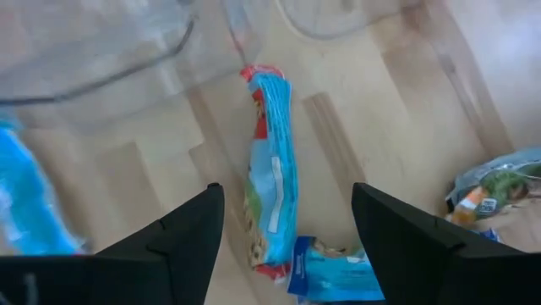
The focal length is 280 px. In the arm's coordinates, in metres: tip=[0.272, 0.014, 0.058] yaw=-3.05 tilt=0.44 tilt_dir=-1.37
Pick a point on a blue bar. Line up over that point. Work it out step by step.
Blue bar: at (270, 169)
Where the gripper would land: (293, 192)
Gap right in the picture ≈ -0.013 m
Gap up in the picture ≈ 0.012 m
Picture right, in the arm's axes = (cos(yaw), sin(yaw)) = (cos(-3.05), sin(-3.05)) = (-0.996, -0.091)
Picture up, in the arm's axes = (-sin(yaw), cos(yaw)) = (0.091, -0.996)
Move = gap right × picture right + gap up × picture up = -0.013 × (-0.996, -0.091) + 0.012 × (0.091, -0.996) = (0.014, -0.011) m
Target = tip + move = (0.272, 0.014) + (0.014, -0.011) = (0.286, 0.003) m
Distance to move = √(0.014² + (-0.011)²) = 0.018 m
Lined up already (within 0.02 m)? 0.018 < 0.02, so yes
